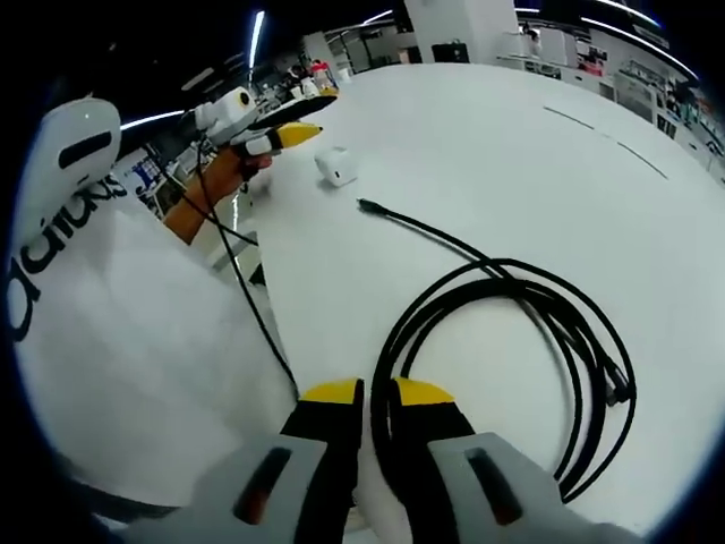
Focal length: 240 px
Question: how far away is pixel (410, 384) from the camera in this shot
(Unit: inches) A rough figure will do. Say it as you would aloud.
Answer: Four inches

Question: Report the point-to-point distance between pixel (300, 218) and pixel (551, 127). (Unit: inches) A rough figure will do. Say it as you would aloud.
Answer: Sixteen inches

Question: From where this photo was taken, how far away is pixel (300, 218)? (Unit: inches) A rough figure will do. Say it as you would aloud.
Answer: Ten inches

Question: Which of pixel (341, 247) or pixel (551, 127) is the shorter distance from the camera?
Answer: Pixel (341, 247)

Question: Find the real distance, not the image one, between pixel (373, 279) and pixel (460, 360). (Unit: inches) A rough figure will do. Say it as you would aloud.
Answer: Three inches

Question: ok so pixel (365, 177) and pixel (373, 279), which one is further away from the camera in this shot
Answer: Pixel (365, 177)

Question: How far is pixel (341, 247) from pixel (365, 177)? (Unit: inches) A rough figure will do. Say it as you would aloud.
Answer: Four inches

Question: How far is pixel (460, 360) from me, looking through this camera? (Unit: inches) A rough figure will do. Say it as you would aloud.
Answer: Five inches

